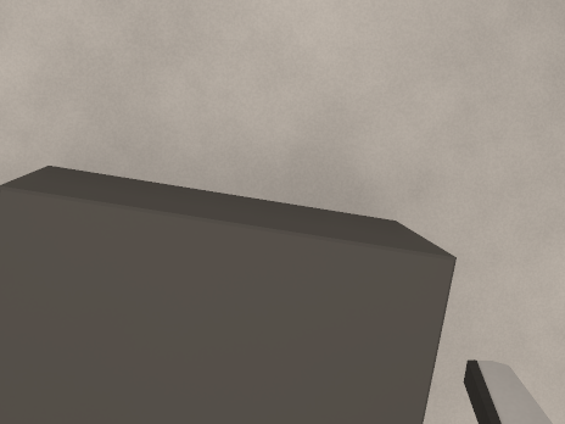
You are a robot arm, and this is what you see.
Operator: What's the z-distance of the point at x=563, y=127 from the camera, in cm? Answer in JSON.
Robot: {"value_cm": 26.2}
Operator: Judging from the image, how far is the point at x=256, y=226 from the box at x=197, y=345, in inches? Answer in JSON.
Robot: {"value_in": 1.3}
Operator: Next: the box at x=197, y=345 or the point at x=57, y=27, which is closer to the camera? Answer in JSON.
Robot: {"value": "box at x=197, y=345"}
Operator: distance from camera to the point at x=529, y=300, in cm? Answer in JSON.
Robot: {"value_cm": 26.9}
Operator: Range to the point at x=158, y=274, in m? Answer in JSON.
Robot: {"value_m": 0.191}
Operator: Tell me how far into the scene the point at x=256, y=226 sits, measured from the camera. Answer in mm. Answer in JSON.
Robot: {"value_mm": 193}
